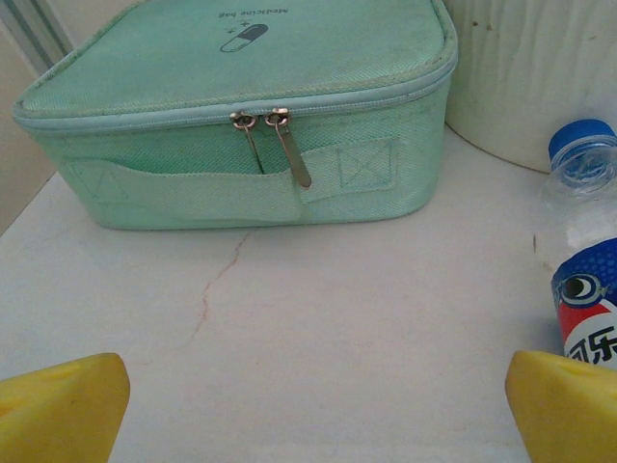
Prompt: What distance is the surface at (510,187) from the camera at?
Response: 23.4 cm

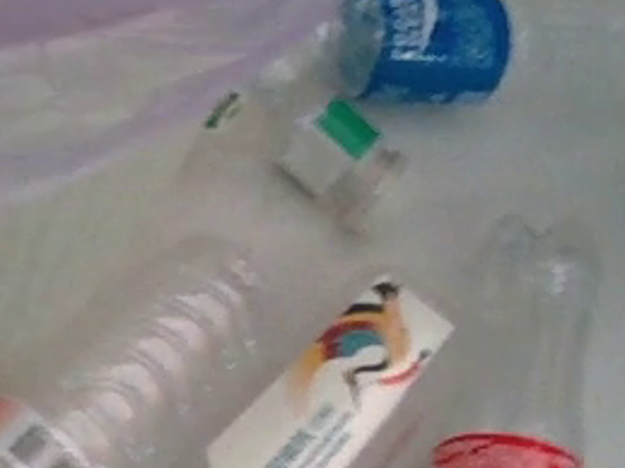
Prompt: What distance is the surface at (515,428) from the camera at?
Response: 38.7 cm

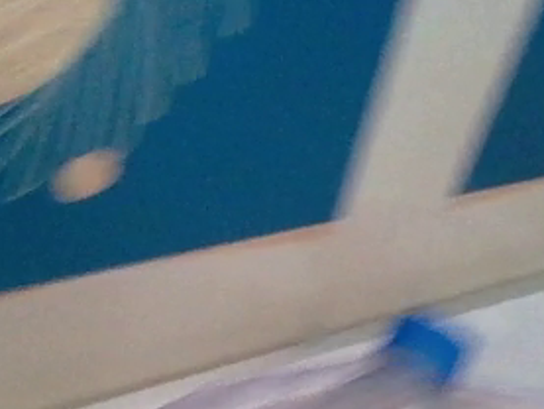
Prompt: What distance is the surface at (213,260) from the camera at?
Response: 61.3 cm

